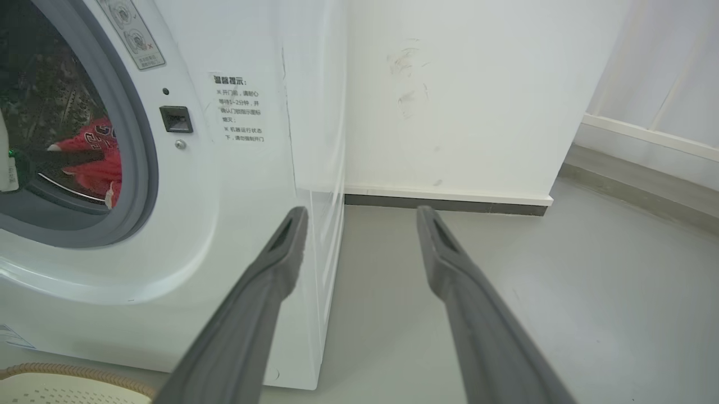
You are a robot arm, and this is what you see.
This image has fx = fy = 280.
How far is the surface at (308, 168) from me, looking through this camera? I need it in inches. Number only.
11.2
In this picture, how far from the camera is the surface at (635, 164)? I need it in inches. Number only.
47.3
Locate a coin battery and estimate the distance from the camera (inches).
Not visible
